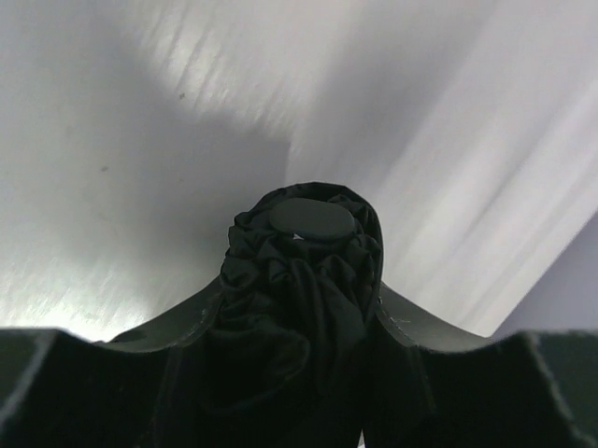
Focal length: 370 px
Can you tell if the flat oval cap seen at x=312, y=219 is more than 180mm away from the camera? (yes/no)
No

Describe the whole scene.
A dark, wrinkled object with a flat oval top sits at the bottom centre, between the black parts of a gripper. Behind it is a pale, shiny surface with soft shadows and blurry specks, and paler bands run diagonally along the right side.

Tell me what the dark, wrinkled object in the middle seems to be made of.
Thin, dark fabric

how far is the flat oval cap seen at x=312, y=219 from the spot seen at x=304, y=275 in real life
20mm

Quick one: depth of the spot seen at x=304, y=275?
87mm

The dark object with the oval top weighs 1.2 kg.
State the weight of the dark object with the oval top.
1.2 kg

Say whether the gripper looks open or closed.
The gripper looks closed around the dark, bunched-up object.

